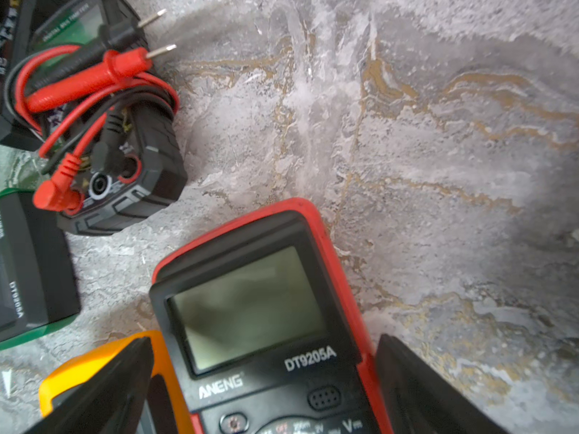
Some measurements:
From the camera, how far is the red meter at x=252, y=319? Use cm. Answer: The camera is 10.2 cm from the red meter at x=252, y=319.
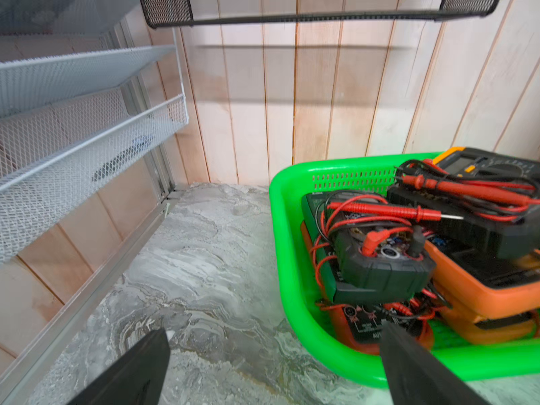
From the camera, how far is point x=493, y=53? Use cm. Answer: The camera is 32.2 cm from point x=493, y=53.
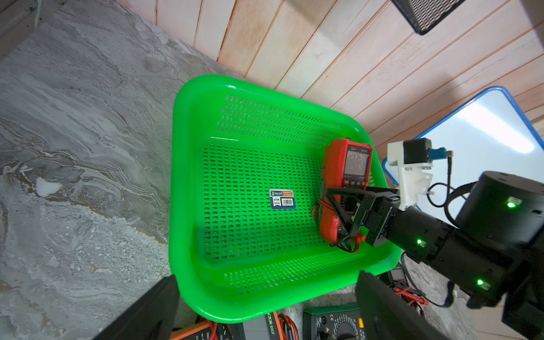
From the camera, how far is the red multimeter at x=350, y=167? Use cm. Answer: The camera is 31.9 cm from the red multimeter at x=350, y=167.
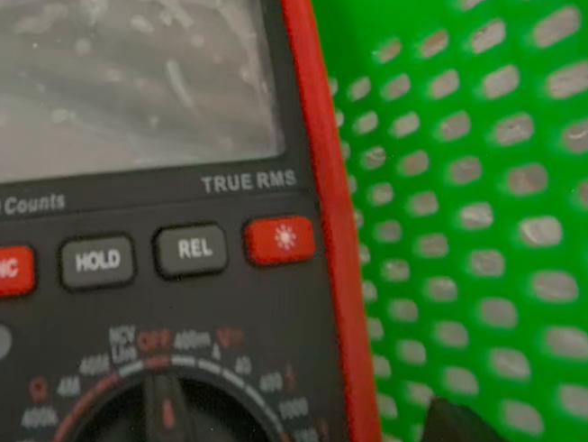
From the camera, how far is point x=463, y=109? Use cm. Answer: The camera is 11.3 cm from point x=463, y=109.
